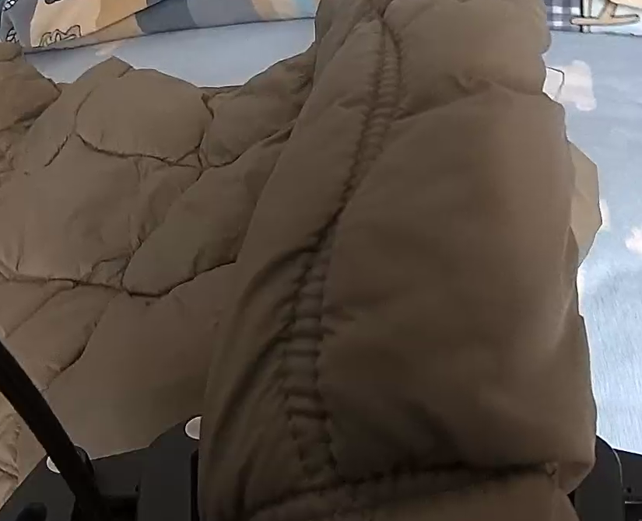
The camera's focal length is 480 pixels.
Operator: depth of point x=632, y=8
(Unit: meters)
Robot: 0.426 m
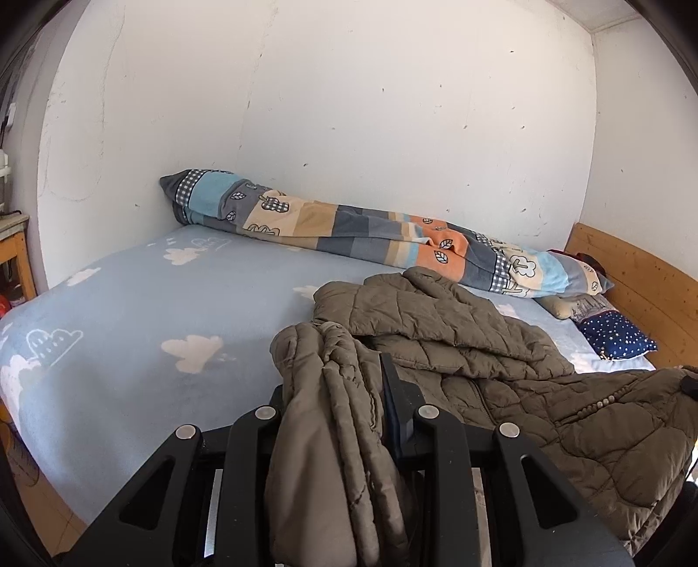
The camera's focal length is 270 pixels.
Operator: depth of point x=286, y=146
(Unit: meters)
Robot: 1.152 m
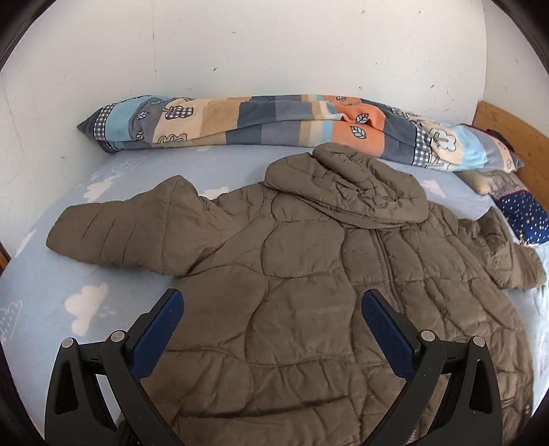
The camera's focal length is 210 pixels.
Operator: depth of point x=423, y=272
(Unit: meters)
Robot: 0.228 m
